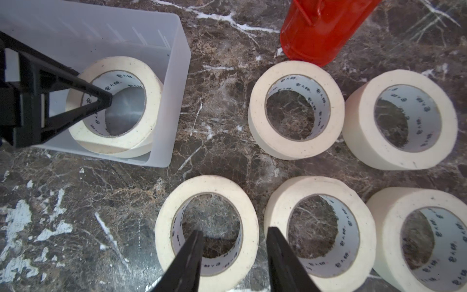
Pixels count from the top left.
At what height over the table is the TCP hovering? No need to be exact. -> I'd estimate 13cm.
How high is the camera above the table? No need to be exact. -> The camera is at 23cm.
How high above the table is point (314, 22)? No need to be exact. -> It's 7cm up.
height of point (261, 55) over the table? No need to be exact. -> It's 0cm up.
